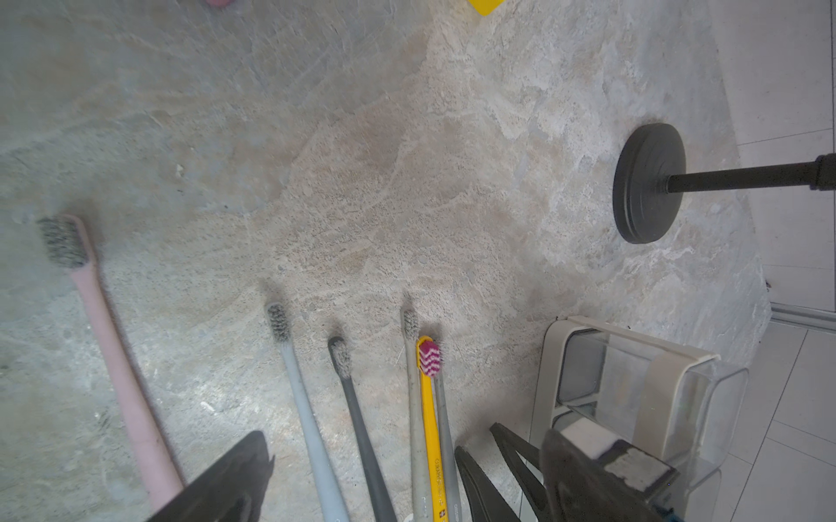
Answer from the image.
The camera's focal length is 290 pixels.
<question>Teleop check — nudging the hand 9 centimetres forward, would it still be short of the grey toothbrush located at (379,493)?</question>
<answer>nope</answer>
<question>How far laterally do the gripper fingers have to travel to be aligned with the black stand located at (651,182)?</question>
<answer>24.2 centimetres to the right</answer>
<question>left or right of the jaws: the grey toothbrush located at (379,493)</question>
<answer>left</answer>
